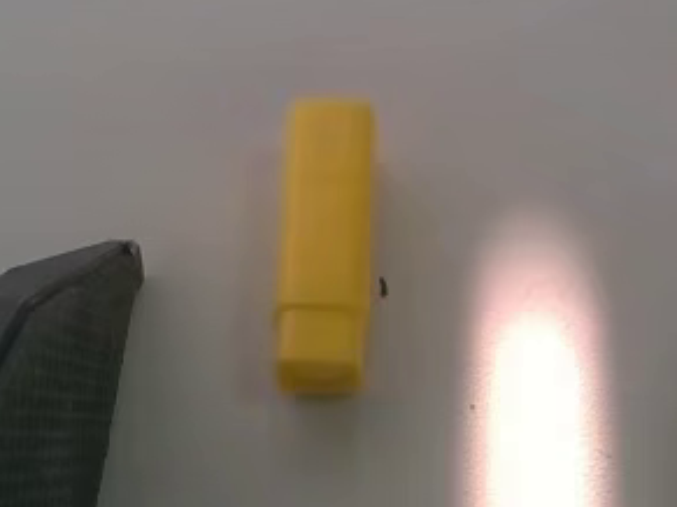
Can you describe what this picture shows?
A blurry, elongated yellow object lies on a pale surface, with a dark gripper finger at the left edge and a bright reflection at the lower right.
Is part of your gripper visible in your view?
Yes, it is.
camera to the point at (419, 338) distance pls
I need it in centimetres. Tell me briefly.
Maybe 10.4 cm.
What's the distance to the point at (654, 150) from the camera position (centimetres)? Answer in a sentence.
I'd say 11.4 cm.
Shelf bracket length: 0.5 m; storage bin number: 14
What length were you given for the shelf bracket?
0.5 m
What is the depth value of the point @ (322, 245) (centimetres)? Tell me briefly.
Approximately 9.8 cm.
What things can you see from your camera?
I can see a yellow stick-shaped object, a dark gripper finger, a pale surface with small dark specks, and a bright patch of glare.
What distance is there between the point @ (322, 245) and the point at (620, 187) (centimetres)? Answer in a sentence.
My estimate is 4.0 cm.
